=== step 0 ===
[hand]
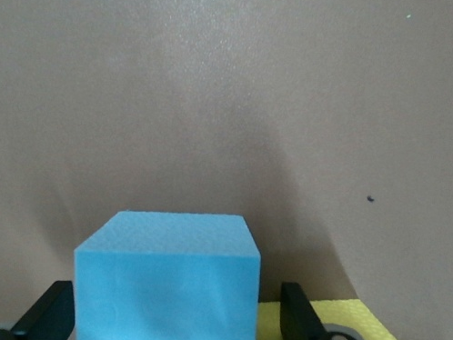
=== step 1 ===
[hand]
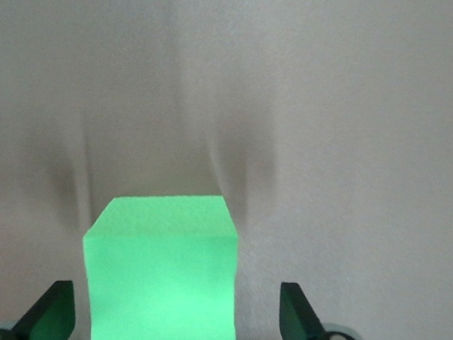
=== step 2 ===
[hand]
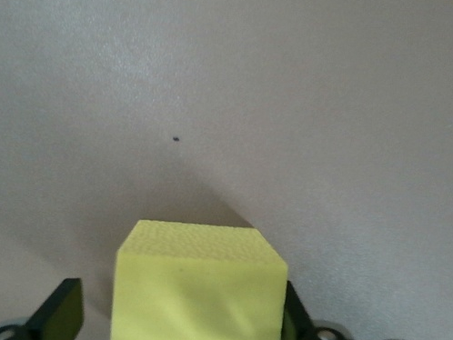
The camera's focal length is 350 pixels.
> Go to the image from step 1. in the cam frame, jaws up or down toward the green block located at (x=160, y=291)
Up
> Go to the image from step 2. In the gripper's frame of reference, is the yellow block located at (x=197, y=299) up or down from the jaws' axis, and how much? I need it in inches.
0.8 in up
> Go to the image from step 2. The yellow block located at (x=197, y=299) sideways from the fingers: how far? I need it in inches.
0.4 in right
